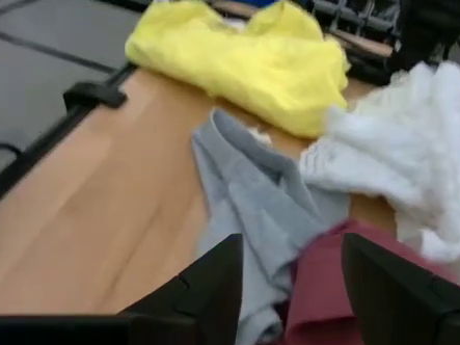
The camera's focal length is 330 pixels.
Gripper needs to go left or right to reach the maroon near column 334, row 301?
right
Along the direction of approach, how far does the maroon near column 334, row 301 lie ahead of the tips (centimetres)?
roughly 6.6 cm
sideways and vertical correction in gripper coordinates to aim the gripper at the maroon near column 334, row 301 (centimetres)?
right 3.4 cm, down 7.7 cm
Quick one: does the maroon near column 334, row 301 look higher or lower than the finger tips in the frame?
lower
